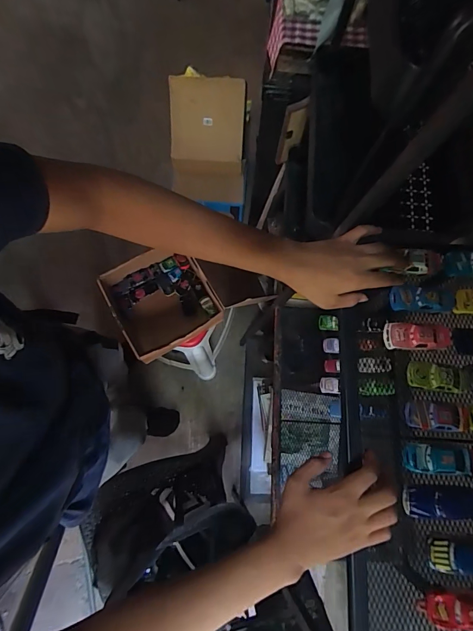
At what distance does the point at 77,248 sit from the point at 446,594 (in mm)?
1285

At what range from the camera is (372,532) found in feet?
1.302

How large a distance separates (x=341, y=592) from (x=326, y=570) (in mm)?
153

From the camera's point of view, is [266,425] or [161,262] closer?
[161,262]

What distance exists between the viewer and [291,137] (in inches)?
37.64

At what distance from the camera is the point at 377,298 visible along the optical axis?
0.878 m

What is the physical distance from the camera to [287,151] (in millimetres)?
1012

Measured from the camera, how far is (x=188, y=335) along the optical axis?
0.959 metres

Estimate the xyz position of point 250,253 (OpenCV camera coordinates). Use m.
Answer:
(0.017, -0.075, 0.435)

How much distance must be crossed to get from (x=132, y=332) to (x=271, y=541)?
0.744 metres

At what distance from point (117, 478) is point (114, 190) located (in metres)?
0.878

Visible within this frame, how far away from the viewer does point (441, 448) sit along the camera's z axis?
16.95 inches

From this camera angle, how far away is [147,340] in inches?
40.24

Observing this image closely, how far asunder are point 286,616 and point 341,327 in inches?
36.87

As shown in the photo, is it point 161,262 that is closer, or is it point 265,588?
point 265,588

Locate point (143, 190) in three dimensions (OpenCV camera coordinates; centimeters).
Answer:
(-10.2, -13.7, 39.1)

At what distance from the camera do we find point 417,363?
0.463 m

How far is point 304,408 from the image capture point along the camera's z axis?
116.8cm

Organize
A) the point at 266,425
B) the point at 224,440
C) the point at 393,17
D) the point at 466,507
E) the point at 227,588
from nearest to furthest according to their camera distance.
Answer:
the point at 227,588, the point at 466,507, the point at 393,17, the point at 266,425, the point at 224,440

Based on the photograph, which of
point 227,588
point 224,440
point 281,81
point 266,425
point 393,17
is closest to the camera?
point 227,588

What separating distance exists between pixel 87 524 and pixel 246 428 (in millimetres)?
582

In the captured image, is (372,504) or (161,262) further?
(161,262)

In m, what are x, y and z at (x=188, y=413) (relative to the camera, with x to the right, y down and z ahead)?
(-0.195, 0.400, 1.461)
